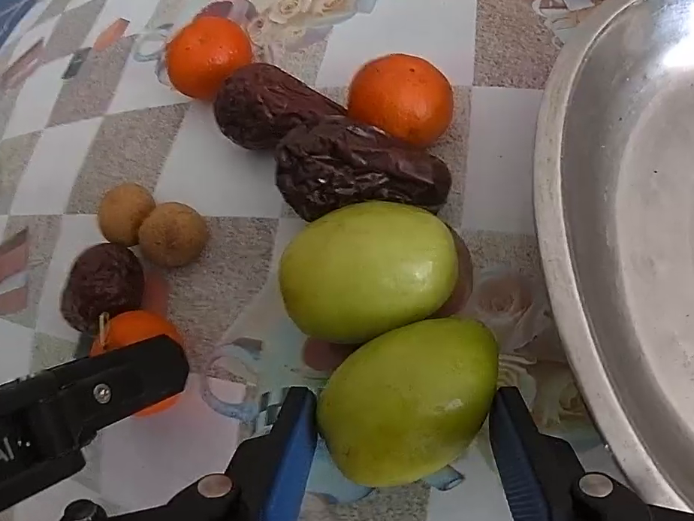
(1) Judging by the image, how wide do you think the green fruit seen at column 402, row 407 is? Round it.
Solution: roughly 5 centimetres
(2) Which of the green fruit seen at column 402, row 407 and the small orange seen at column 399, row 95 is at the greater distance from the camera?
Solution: The small orange sits farther back.
